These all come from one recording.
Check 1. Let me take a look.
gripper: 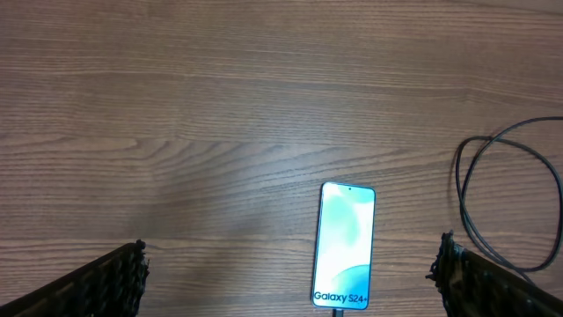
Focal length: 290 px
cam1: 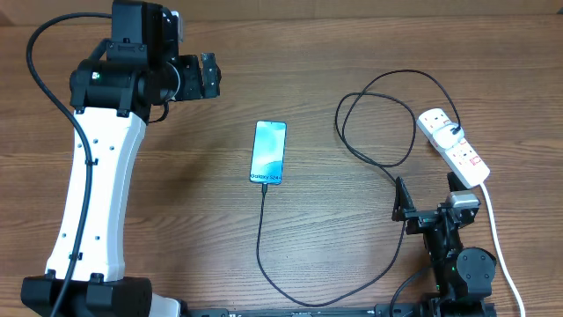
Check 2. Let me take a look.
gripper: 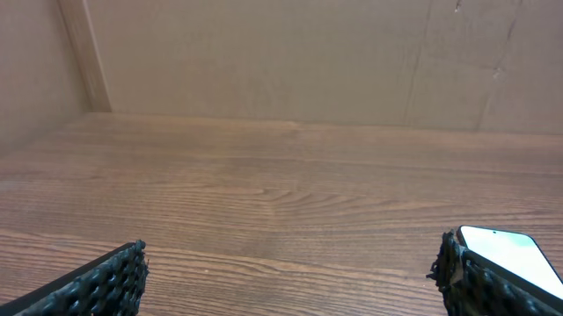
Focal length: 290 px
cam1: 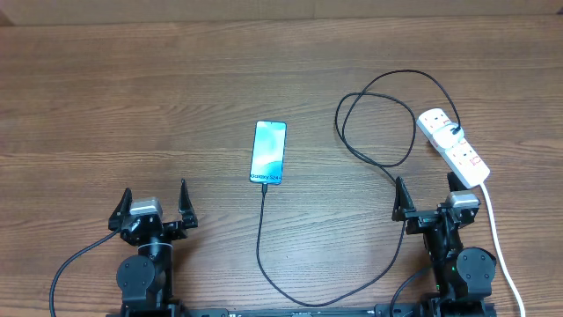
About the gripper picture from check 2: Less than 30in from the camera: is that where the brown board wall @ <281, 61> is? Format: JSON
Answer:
{"value": true}
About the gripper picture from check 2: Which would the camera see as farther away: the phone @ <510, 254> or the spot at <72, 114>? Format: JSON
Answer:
{"value": "spot at <72, 114>"}
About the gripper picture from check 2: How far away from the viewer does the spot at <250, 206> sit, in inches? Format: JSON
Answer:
{"value_in": 14.9}
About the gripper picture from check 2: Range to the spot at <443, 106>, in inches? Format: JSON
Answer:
{"value_in": 22.5}
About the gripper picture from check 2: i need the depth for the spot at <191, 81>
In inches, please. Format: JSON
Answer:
{"value_in": 24.1}
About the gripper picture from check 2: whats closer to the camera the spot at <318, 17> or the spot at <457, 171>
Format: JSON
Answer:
{"value": "spot at <457, 171>"}
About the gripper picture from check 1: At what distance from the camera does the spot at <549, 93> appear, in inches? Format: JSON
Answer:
{"value_in": 18.7}
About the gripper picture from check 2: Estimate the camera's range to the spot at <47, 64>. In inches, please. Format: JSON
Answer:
{"value_in": 22.7}
